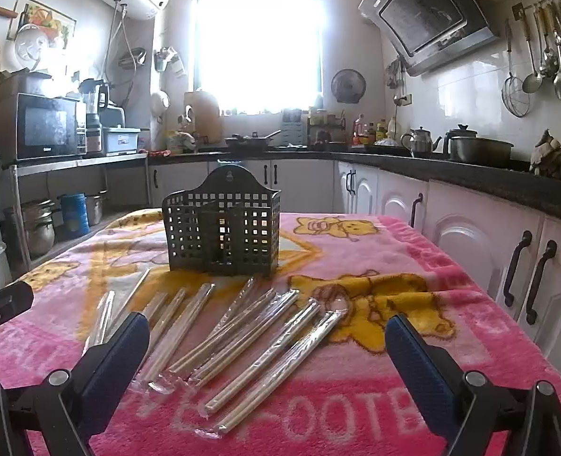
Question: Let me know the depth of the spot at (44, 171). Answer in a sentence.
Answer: The spot at (44, 171) sits about 83.3 centimeters away.

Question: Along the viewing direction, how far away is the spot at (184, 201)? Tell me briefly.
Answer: Maybe 48.8 centimeters.

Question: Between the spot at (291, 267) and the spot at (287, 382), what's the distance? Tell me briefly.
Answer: Best guess: 25.5 centimeters.

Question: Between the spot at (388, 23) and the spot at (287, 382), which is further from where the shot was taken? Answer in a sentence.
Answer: The spot at (388, 23) is further away.

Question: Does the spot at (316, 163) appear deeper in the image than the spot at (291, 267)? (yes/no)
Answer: yes

